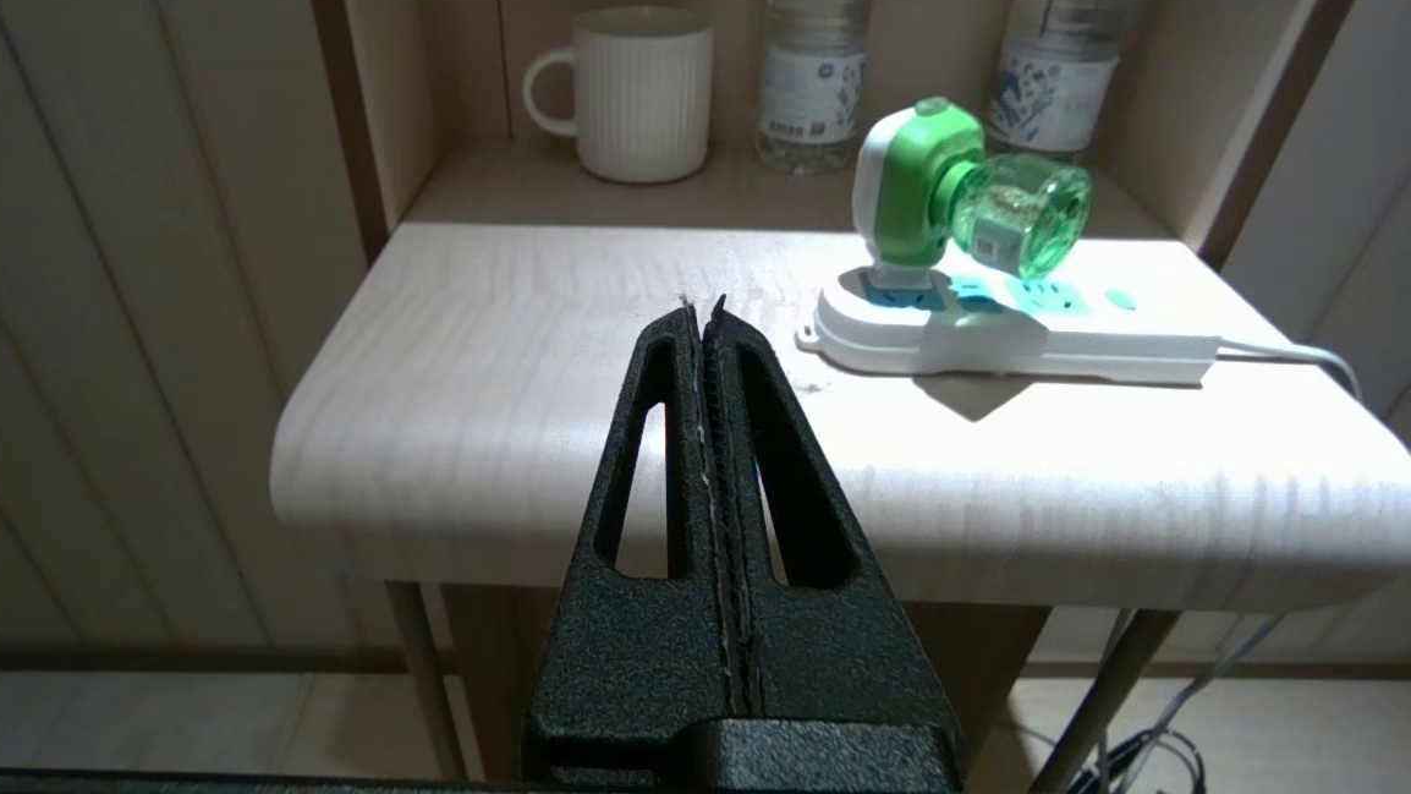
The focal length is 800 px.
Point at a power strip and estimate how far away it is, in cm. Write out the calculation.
Pixel: (984, 321)
Endpoints: (815, 309), (1186, 323)
Size in pixels = √((1186 - 815)² + (323 - 309)²) = 371 px
Real size ≈ 15.7 cm
Depth = focal length × real size / size in pixels = 800 × 15.7 / 371 = 33.9 cm
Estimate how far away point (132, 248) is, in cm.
62.7
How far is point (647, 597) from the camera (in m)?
0.082
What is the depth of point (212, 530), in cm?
82.6
